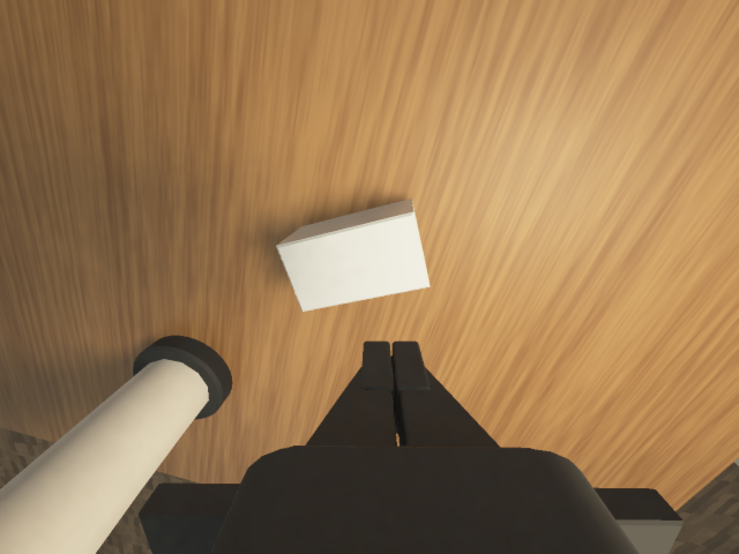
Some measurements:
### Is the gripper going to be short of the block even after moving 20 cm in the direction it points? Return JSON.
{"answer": false}

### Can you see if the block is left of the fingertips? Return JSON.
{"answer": true}

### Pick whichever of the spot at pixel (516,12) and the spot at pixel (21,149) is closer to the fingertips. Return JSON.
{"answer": "spot at pixel (516,12)"}

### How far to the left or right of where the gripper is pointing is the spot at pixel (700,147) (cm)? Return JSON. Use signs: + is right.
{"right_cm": 19.4}

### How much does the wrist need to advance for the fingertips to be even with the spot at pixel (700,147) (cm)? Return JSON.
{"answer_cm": 11.8}

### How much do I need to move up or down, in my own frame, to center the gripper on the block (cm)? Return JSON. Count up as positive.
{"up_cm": 1.1}

